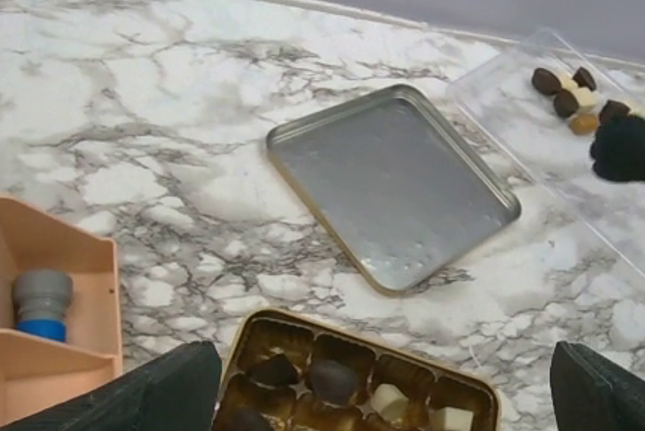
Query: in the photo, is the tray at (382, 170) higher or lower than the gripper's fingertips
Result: The tray at (382, 170) is higher in the photo.
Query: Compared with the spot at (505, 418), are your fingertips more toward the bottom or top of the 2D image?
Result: The fingertips are closer to the top edge than the spot at (505, 418).
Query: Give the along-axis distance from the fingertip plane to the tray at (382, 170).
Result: The fingertips would draw even with the tray at (382, 170) after a forward move of 34.9 cm.
